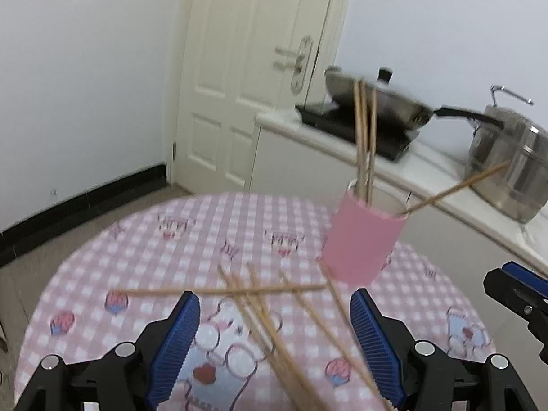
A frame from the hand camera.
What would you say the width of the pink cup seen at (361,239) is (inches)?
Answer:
That'd be about 3.1 in.
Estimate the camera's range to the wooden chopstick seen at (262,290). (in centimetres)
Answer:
Maybe 29.8 cm.
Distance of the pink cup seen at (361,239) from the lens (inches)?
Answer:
Approximately 11.6 in.
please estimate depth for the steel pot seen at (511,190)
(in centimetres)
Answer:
47.4 cm or so.
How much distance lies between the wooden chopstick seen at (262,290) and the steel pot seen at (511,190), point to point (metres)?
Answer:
That's roughly 0.612 m.
